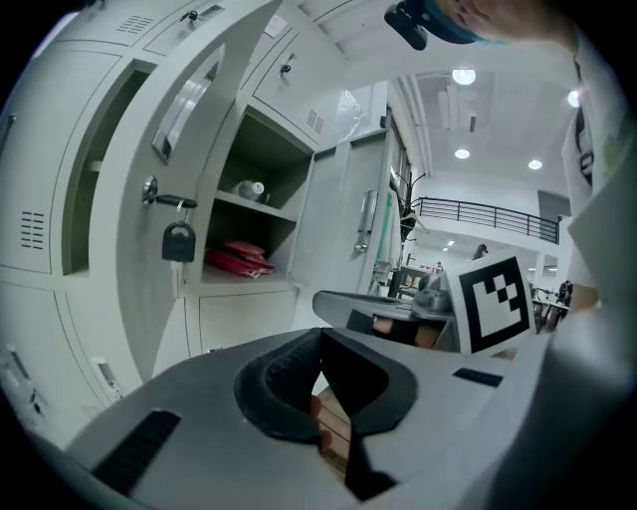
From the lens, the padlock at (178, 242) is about 2.9 inches away.
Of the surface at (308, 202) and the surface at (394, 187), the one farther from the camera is the surface at (394, 187).
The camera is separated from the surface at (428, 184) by 208.1 inches.
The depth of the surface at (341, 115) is 23.1 inches.
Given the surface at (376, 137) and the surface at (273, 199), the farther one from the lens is the surface at (273, 199).
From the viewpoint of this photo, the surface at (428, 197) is 209.6 inches away.
